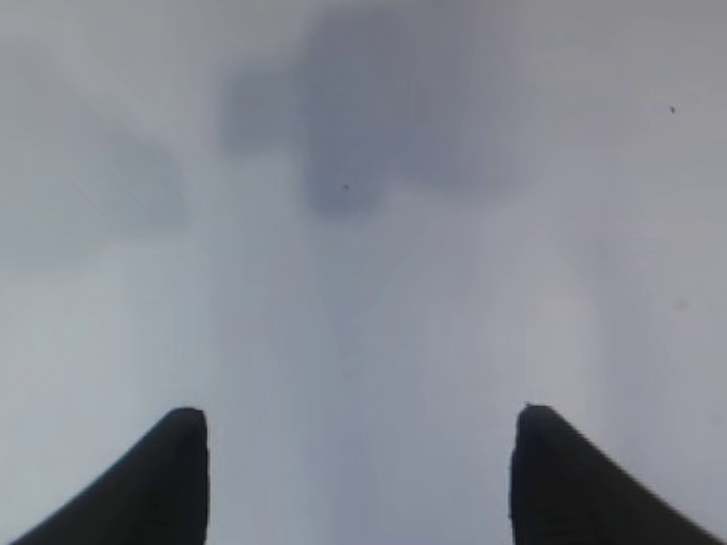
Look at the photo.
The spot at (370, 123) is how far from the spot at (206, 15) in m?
I'd say 0.059 meters.
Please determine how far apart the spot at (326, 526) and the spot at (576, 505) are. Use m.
Estimated: 0.174 meters.
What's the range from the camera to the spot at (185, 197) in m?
Approximately 0.223 meters.
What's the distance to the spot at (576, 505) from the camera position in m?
About 0.091 meters from the camera.
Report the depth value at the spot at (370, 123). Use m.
Its depth is about 0.231 meters.
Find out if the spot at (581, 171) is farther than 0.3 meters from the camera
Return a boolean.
False
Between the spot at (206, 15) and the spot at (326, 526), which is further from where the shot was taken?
It's the spot at (326, 526).
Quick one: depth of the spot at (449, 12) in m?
Somewhere near 0.230 meters.
